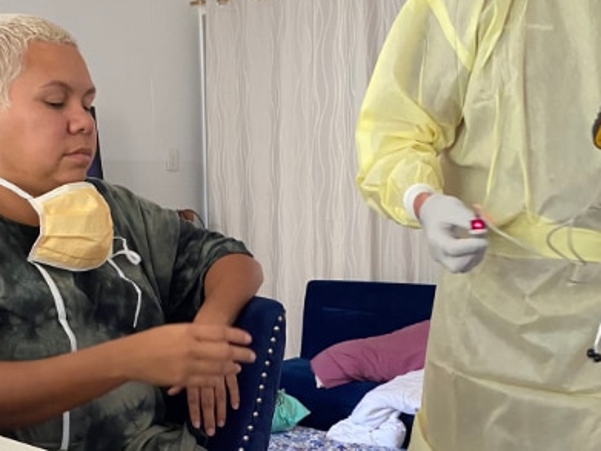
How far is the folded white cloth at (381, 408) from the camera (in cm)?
227.0
